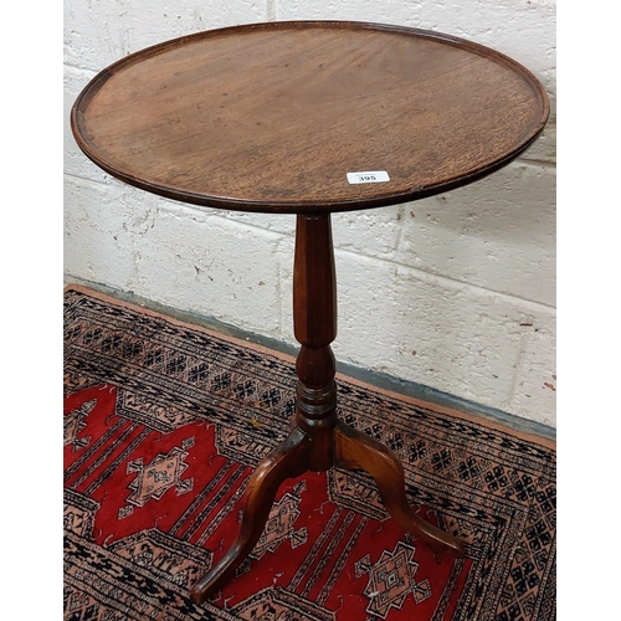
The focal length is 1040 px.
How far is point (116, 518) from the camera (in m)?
1.621
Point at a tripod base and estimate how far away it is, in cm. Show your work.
Position in the image: (298, 465)
Edge pixels: (194, 586), (403, 472)
Apparent size = √((403 - 194)² + (586 - 472)²) = 238 px
Real size ≈ 34.4 cm
Depth = focal length · real size / apparent size = 1040 · 34.4 / 238 = 150.3 cm
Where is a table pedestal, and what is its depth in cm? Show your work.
Position in the image: (318, 419)
Edge pixels: (229, 579), (322, 214)
Apparent size = √((322 - 229)² + (579 - 214)²) = 377 px
Real size ≈ 53.9 cm
Depth = focal length · real size / apparent size = 1040 · 53.9 / 377 = 148.7 cm
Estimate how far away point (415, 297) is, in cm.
174.3
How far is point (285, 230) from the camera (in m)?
1.789
